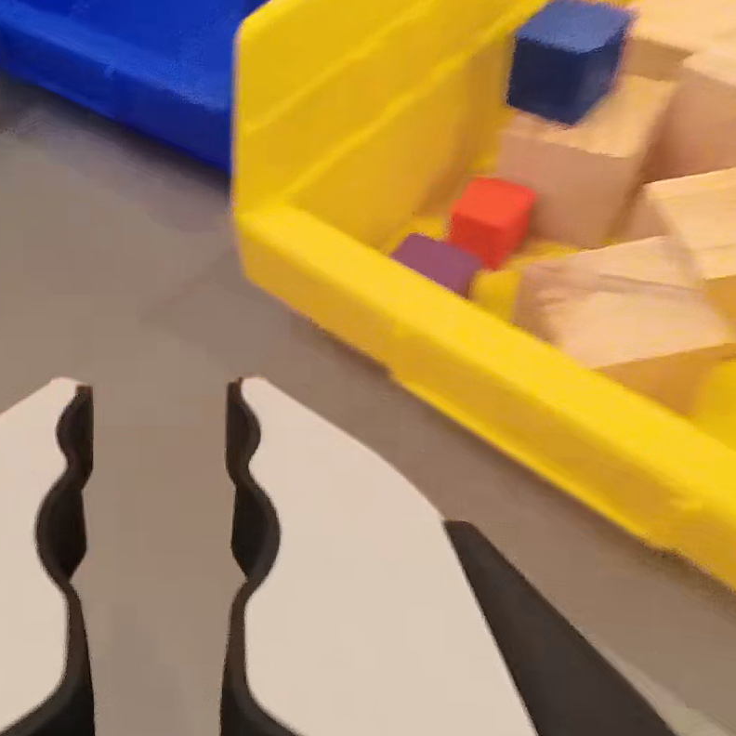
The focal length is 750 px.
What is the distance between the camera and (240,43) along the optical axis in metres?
0.20

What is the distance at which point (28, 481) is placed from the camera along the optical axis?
3.53 inches

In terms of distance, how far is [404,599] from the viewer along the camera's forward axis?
0.08 meters

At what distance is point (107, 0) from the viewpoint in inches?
16.12

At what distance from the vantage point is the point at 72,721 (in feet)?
0.21

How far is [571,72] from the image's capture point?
0.26 m

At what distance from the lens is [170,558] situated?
214 mm
